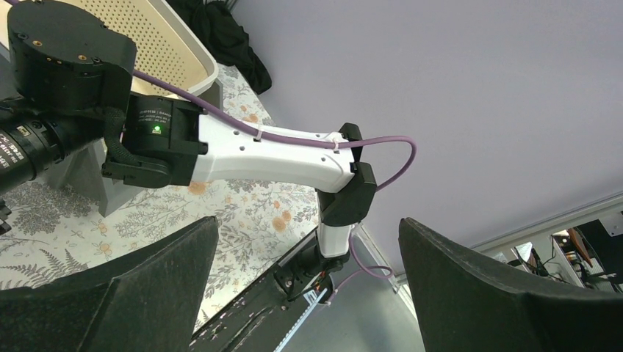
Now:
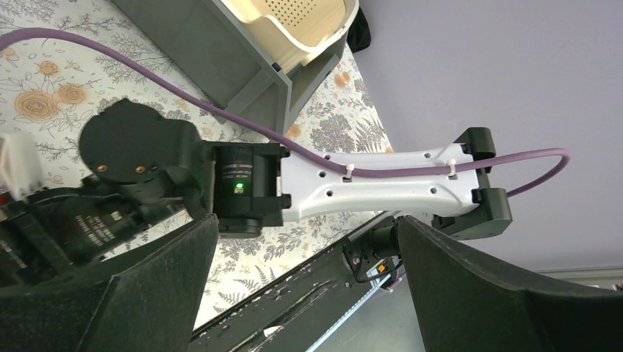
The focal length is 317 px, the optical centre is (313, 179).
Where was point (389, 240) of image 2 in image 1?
[314, 257]
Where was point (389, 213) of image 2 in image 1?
[314, 233]
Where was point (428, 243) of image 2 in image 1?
on the gripper
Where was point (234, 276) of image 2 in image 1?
hidden
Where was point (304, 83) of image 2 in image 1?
hidden
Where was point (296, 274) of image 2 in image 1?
[230, 310]
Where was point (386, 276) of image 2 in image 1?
[323, 291]
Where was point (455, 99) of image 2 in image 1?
[352, 120]
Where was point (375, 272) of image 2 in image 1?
[310, 290]
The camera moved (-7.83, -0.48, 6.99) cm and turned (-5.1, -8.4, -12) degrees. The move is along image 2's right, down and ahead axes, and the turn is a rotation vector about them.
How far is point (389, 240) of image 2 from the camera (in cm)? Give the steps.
Same point in image 1: (314, 257)
Lens distortion: small
Corrected for the turn = (314, 257) rotated by (5.1, 8.4, 12) degrees = (347, 232)
Parallax in x = 347 - 389 = -42 px
Pixels from centre = 347 - 313 = 34 px
Depth = (focal length * move right - pixels from centre * move ahead) / parallax = (317 * (-7.83) - 34 * 6.99) / (-42) = (-2482.11 - 237.66) / (-42) = -2719.77 / (-42) = 64.8 cm
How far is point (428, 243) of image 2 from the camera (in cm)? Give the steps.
Same point in image 1: it moves with the camera, so can't triangulate
Depth by eye ≈ 11.1 cm
